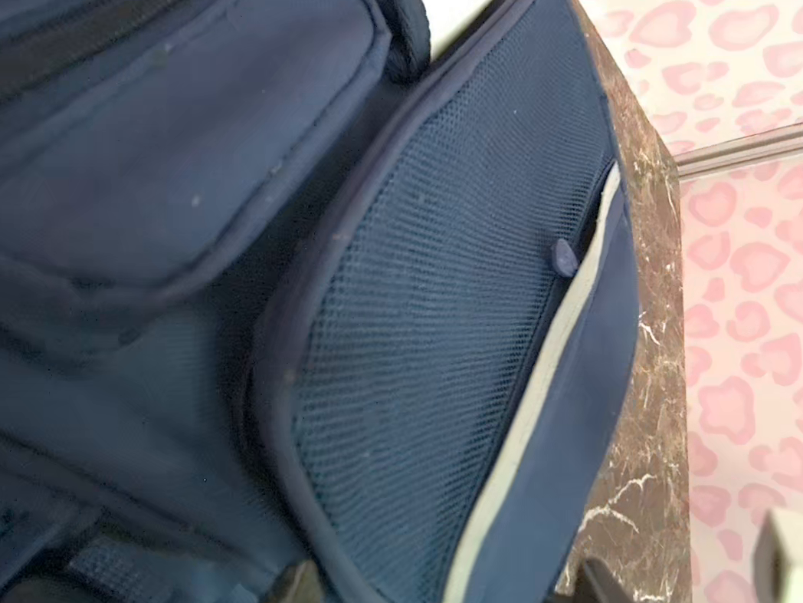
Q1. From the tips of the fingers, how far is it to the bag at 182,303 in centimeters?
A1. The bag at 182,303 is located 7.5 centimetres from the end effector's fingertips.

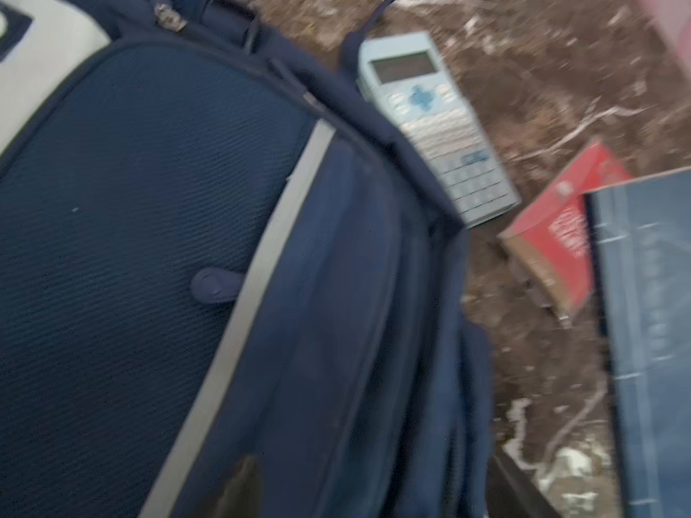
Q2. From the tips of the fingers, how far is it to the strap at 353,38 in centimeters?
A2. The strap at 353,38 is located 29.5 centimetres from the end effector's fingertips.

